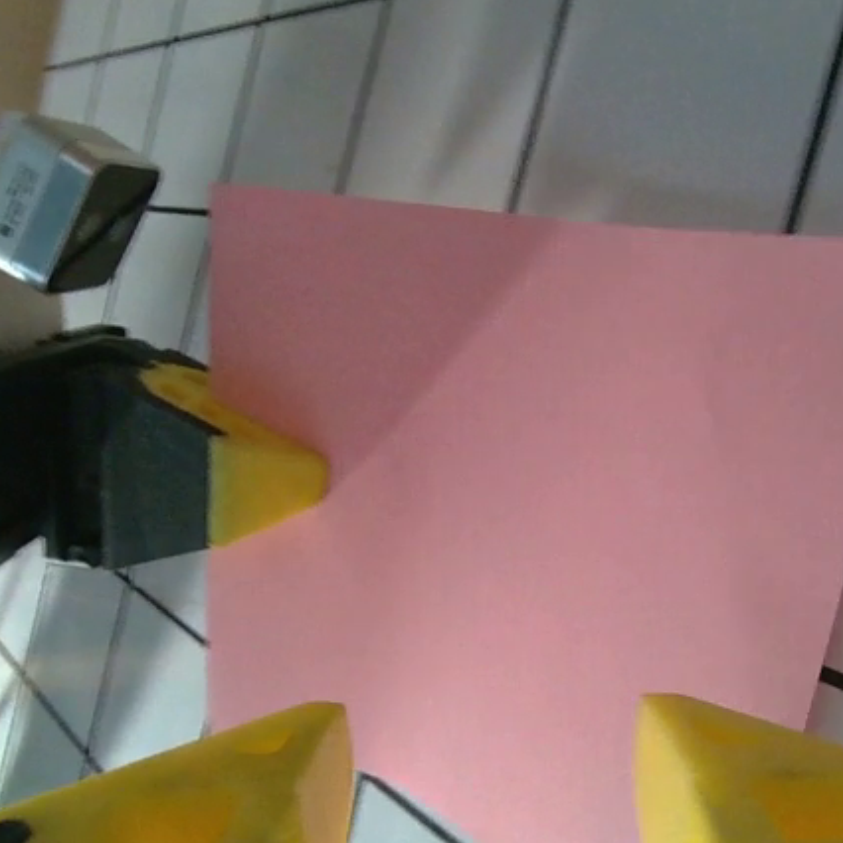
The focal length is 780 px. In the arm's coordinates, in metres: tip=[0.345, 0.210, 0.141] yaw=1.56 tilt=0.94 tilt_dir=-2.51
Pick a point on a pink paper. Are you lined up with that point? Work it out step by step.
Pink paper: at (598, 434)
Where the gripper would land if it went straight down: (817, 685)
Error right in the image ≈ -0.044 m
Error up in the image ≈ 0.067 m
Image right, in the arm's axes = (cos(yaw), sin(yaw)) = (cos(1.56), sin(1.56)) = (0.011, 1.000)
Image up, in the arm's axes = (-sin(yaw), cos(yaw)) = (-1.000, 0.011)
Move = error right * image right + error up * image up = -0.044 * (0.011, 1.000) + 0.067 * (-1.000, 0.011) = (-0.067, -0.043) m
Goal = tip + move = (0.345, 0.210) + (-0.067, -0.043) = (0.278, 0.167) m
Length of the move = sqrt((-0.067)^2 + (-0.043)^2) = 0.080 m
Lined up (within 0.02 m)? 0.080 >= 0.02, so no
